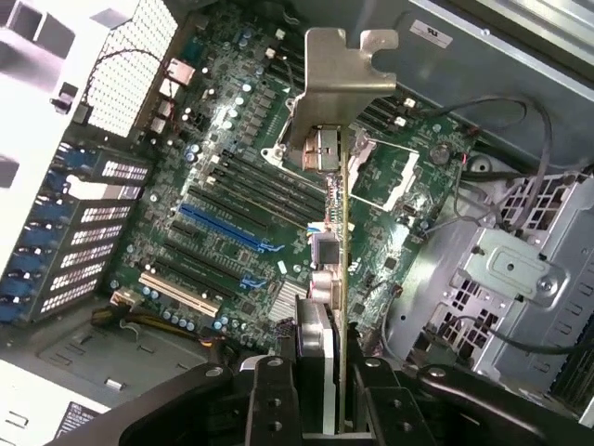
Compared to the surface at (541, 241), how much farther from the lens is the motherboard seen at (232, 186)?
A: 11.3 cm B: 21.4 cm C: 6.0 cm
C

What's the camera-distance offset of the CPU socket seen at (389, 177) beyond the surface at (90, 417)?
A: 21.9 cm B: 8.4 cm C: 13.6 cm
C

Is the distance from the camera to the surface at (160, 312) smaller than the distance from the camera to the surface at (117, 70)?
A: No B: Yes
A

Compute the norm of the vector from the surface at (541, 241) to the motherboard seen at (232, 186).
A: 129.5 cm B: 273.8 cm C: 29.0 cm D: 61.2 cm
C

what's the real distance the surface at (117, 70) to the CPU socket seen at (389, 177)
A: 26.3 cm B: 13.3 cm C: 6.8 cm D: 3.4 cm
A

